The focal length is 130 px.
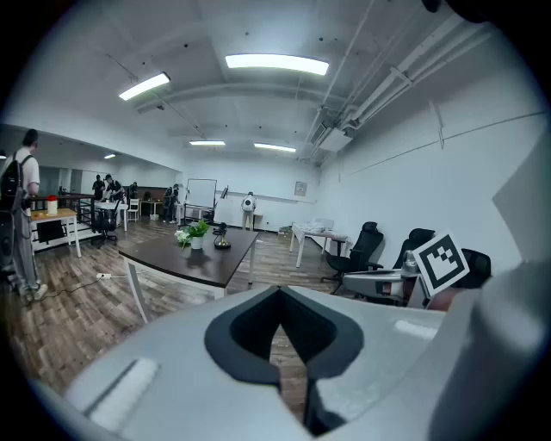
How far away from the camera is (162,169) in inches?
151.39

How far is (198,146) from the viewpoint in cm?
419.0

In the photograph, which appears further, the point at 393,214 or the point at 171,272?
the point at 393,214

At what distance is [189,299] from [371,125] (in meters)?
3.936

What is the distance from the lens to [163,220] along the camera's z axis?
3.935 m

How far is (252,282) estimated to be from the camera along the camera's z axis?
1710 mm

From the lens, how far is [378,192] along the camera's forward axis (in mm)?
1743

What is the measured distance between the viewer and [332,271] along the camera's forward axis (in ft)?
7.672

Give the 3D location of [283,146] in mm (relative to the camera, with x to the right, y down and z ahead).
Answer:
(191, -2048, 3255)

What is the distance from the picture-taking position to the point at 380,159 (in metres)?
1.688

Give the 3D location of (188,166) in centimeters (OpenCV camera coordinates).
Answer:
(-354.2, -223.3, 444.4)

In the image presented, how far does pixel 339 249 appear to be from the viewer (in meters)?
2.015

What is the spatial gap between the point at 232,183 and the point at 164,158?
264.9 centimetres

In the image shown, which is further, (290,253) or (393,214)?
(290,253)

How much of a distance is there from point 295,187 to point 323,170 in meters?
1.192

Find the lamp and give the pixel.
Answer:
(221, 239)

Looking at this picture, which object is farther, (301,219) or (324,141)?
(301,219)

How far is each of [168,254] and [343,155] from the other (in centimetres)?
386.3
